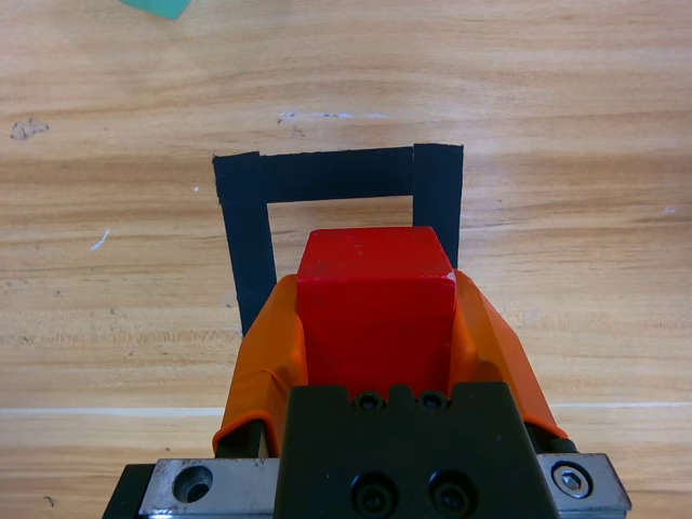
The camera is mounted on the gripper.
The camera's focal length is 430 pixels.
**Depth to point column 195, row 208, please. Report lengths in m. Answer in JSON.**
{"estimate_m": 0.185}

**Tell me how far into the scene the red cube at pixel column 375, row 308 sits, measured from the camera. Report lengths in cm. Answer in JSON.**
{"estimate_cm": 10.8}

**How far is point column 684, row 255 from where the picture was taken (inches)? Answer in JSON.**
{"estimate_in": 7.2}

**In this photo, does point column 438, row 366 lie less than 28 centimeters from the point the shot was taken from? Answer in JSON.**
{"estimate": true}

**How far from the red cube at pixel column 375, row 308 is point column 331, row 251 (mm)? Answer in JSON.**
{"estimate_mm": 24}

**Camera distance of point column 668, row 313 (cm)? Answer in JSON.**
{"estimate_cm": 19.2}

